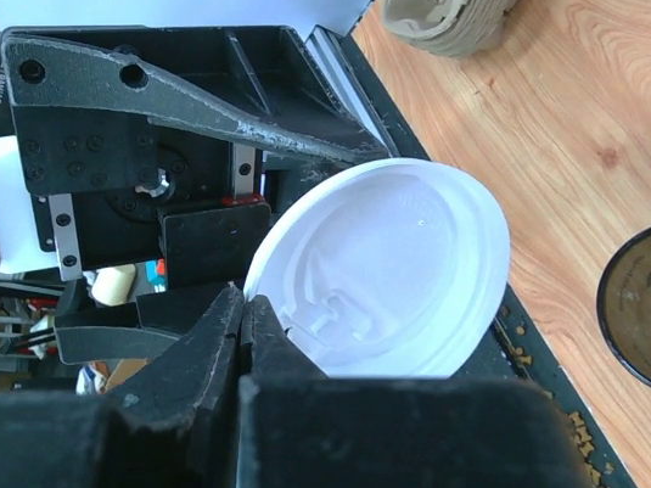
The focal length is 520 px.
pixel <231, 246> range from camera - 23.6 centimeters
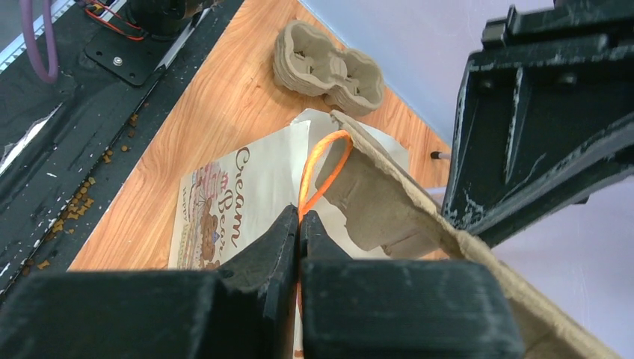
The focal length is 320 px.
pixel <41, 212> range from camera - 32.9 centimeters
